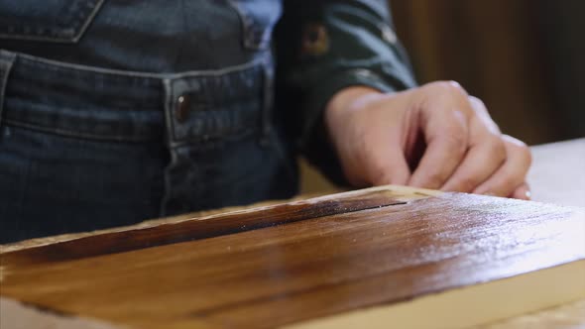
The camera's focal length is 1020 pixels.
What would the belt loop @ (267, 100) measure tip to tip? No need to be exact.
5 cm
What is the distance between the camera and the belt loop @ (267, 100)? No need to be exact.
58 cm
